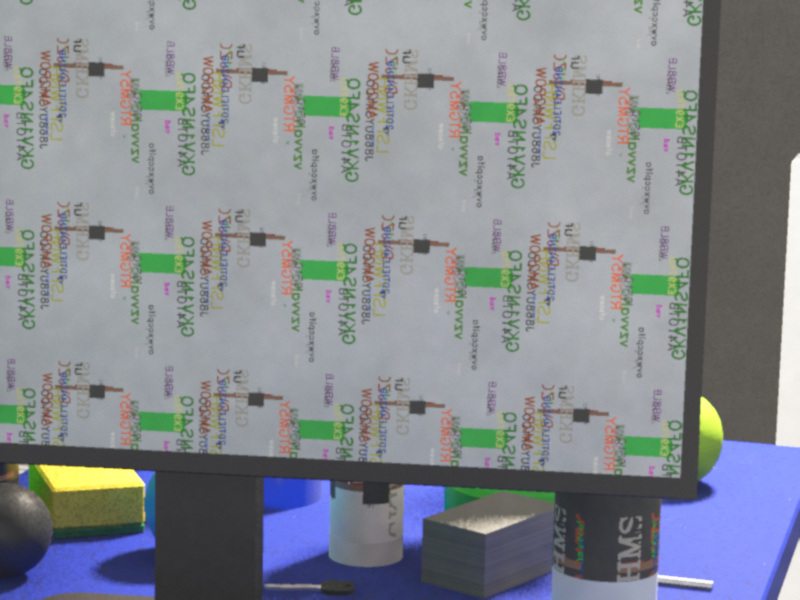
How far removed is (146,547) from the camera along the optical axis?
147.7 centimetres

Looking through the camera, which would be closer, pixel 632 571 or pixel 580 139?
pixel 580 139

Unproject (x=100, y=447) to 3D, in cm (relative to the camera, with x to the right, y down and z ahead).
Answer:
(-15.9, 7.8, 124.6)

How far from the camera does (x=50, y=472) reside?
1.52 m

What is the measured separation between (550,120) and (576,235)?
0.06m

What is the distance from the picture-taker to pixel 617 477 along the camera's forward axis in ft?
4.00

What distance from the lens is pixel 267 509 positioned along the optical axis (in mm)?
1563

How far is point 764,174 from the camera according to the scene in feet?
13.80

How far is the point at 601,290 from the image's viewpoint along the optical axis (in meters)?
1.20

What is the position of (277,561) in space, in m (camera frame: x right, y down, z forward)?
(-0.076, 0.162, 1.455)

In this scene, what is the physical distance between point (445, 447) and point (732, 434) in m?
3.16

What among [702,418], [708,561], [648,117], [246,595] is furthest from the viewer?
[702,418]

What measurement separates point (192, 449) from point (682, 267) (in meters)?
0.28

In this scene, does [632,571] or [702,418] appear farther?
[702,418]

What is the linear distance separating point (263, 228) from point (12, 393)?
16.4cm

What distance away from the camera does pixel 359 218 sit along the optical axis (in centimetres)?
120.7

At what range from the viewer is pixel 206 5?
1.20 m
